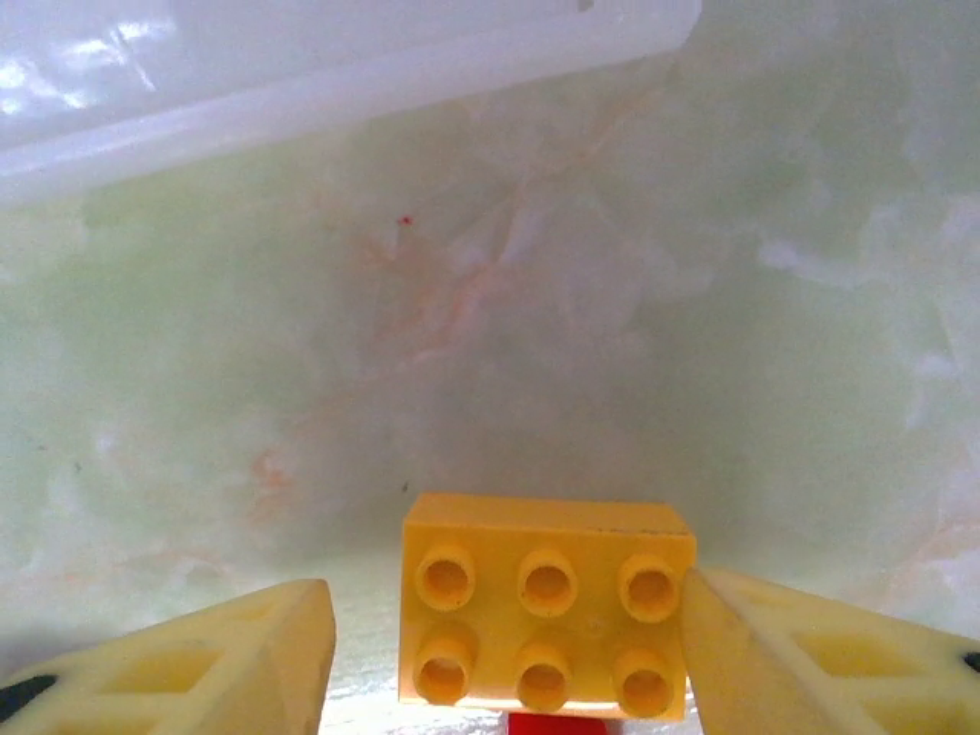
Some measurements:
pointing at the small yellow-orange plastic lego brick at <539, 604>: required horizontal and vertical move
Measure in centimetres. Digits only. Count right and down as positive.
=> [0.6, 0.3]
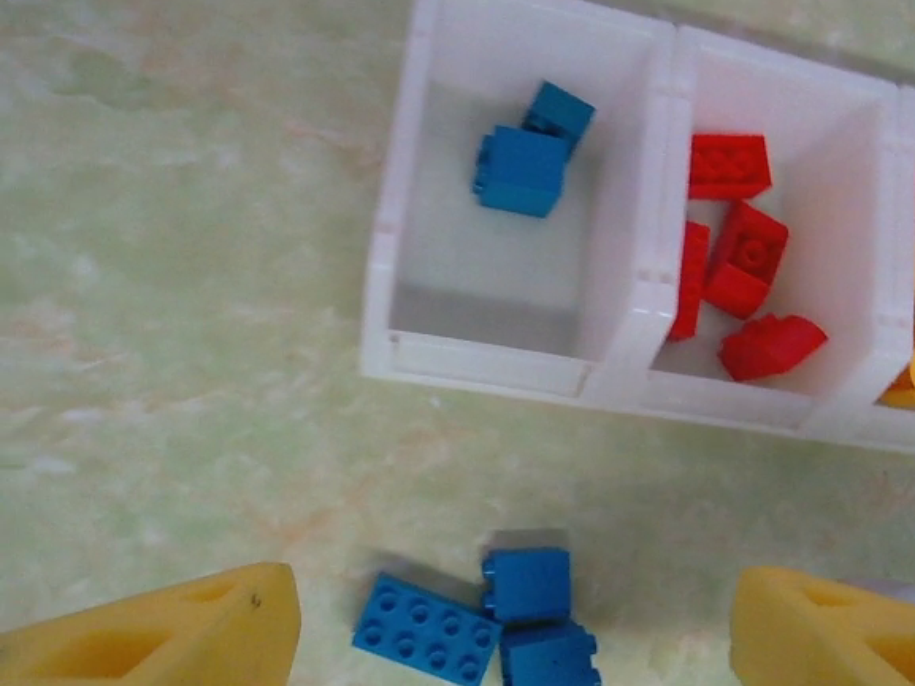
pointing at the small blue brick at <414, 628>: required horizontal and vertical move
Measure in centimetres. Digits only. Count right and down as positive.
=> [-4.7, 17.7]
